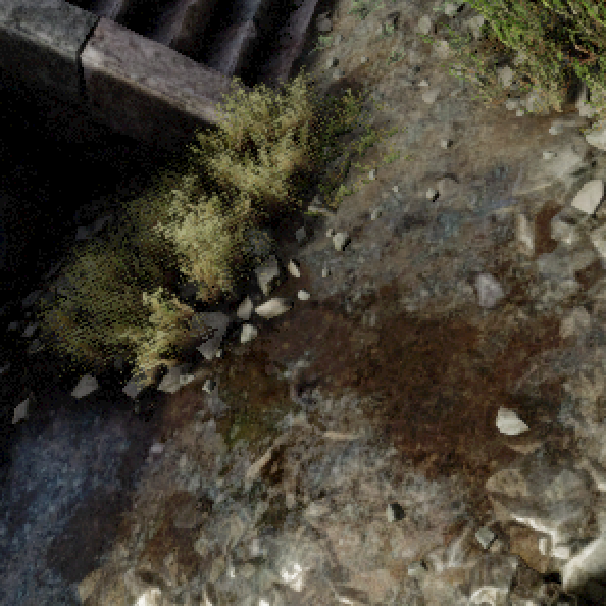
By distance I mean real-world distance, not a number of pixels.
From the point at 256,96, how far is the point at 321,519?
2538 millimetres

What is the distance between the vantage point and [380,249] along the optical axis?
3064 mm

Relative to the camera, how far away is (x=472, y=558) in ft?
6.64

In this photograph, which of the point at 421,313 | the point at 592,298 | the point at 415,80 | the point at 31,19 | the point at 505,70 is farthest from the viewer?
the point at 31,19

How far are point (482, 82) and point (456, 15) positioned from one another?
89cm

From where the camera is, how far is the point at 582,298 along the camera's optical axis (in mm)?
2330

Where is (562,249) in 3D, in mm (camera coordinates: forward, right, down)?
(2504, 1034, -215)

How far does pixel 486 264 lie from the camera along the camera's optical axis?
2.67m

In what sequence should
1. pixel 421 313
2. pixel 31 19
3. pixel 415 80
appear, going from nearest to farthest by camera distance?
pixel 421 313 → pixel 415 80 → pixel 31 19

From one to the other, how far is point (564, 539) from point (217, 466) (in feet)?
5.08

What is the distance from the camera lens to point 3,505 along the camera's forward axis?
3.54 m

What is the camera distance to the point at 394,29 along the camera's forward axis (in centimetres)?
397

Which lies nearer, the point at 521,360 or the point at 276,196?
the point at 521,360

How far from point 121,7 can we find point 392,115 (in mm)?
1689

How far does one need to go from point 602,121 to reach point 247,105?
1888 millimetres

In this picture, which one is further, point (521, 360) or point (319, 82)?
point (319, 82)

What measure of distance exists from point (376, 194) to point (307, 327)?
759mm

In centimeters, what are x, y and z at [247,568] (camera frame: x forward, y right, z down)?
(251, -21, 103)

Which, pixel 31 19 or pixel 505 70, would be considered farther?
pixel 31 19

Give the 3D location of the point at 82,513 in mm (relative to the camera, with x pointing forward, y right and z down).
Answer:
(3191, -986, 989)

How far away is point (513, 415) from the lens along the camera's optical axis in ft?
7.20

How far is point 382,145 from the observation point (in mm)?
3462

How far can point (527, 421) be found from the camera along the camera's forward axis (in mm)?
2185
